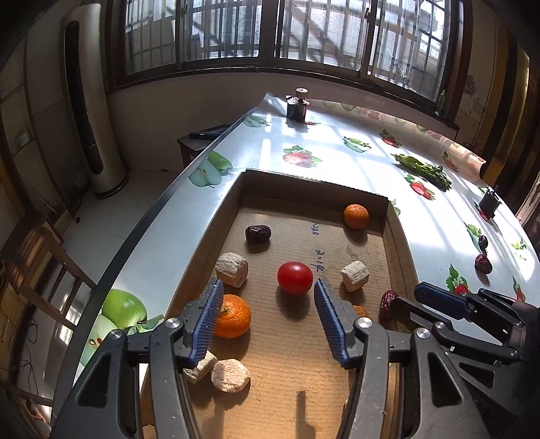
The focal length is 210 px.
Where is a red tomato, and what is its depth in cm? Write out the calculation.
Position in the image: (294, 279)
Edge pixels: (290, 295), (298, 262)
Span in the image = sqrt((298 - 290)^2 + (295 - 262)^2) = 34 px
Actual span: about 3.0 cm
Distance from the camera = focal length * actual span / span in the image = 210 * 3.0 / 34 = 18.5 cm
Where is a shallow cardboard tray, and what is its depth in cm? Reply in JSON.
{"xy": [314, 191], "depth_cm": 26.2}
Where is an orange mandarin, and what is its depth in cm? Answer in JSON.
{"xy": [233, 316], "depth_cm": 14.1}
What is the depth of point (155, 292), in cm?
17.0
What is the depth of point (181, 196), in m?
0.24
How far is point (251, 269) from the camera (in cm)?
20.1
